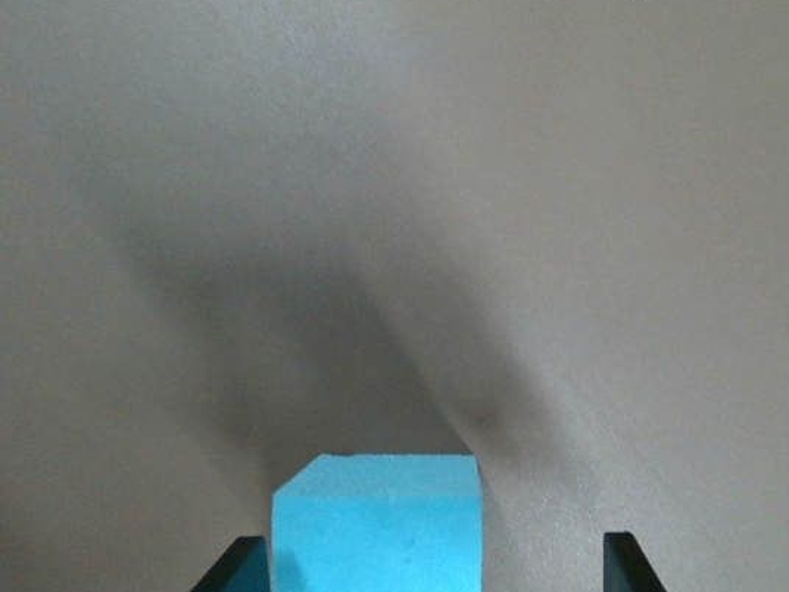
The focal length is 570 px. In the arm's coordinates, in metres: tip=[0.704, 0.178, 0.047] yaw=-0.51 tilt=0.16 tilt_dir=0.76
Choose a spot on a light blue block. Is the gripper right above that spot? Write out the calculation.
Light blue block: at (377, 533)
Going straight down, the gripper lands at: (437, 541)
Gap right in the image ≈ -0.015 m
Gap up in the image ≈ 0.006 m
Image right, in the arm's axes = (cos(yaw), sin(yaw)) = (cos(-0.51), sin(-0.51)) = (0.873, -0.488)
Image up, in the arm's axes = (-sin(yaw), cos(yaw)) = (0.488, 0.873)
Move = gap right · image right + gap up · image up = -0.015 · (0.873, -0.488) + 0.006 · (0.488, 0.873) = (-0.010, 0.013) m
New position = tip + move = (0.704, 0.178) + (-0.010, 0.013) = (0.694, 0.191) m
Distance to move = √((-0.010)² + 0.013²) = 0.016 m
Lined up (within 0.02 m)? 0.016 < 0.02, so yes
